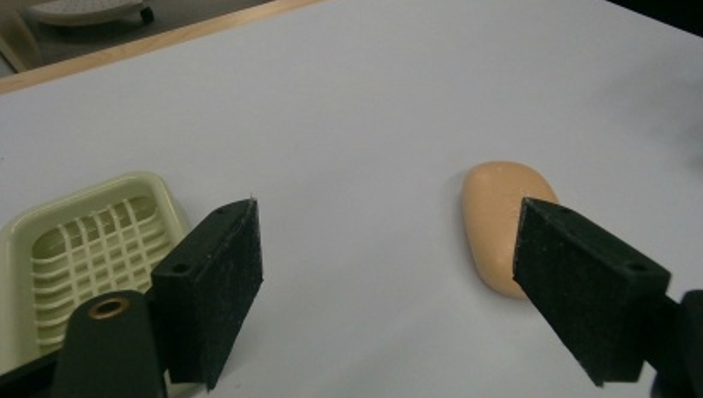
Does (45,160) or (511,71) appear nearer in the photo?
(45,160)

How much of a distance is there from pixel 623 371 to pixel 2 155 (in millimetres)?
374

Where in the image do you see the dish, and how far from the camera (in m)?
[90, 244], 0.205 m

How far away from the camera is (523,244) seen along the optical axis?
9.5 centimetres

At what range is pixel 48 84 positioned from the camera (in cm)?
32.5

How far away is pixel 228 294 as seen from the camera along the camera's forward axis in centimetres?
7.8

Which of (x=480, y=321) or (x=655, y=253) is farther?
(x=655, y=253)

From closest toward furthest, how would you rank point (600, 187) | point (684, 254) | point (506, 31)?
point (684, 254)
point (600, 187)
point (506, 31)

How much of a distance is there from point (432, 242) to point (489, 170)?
58 mm

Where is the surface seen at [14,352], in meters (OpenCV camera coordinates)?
(-0.142, 0.065, 0.155)

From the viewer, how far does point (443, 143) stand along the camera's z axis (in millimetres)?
279

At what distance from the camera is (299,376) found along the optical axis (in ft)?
0.583

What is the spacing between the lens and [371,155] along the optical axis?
0.271 m

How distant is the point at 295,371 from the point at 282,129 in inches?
6.98

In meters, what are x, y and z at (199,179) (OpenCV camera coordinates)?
(-0.105, -0.014, 0.256)

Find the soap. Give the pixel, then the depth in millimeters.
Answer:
[501, 222], 204 millimeters

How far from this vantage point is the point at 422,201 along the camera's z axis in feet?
0.802

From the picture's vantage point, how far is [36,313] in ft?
0.579

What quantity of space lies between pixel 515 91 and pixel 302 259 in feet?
0.771
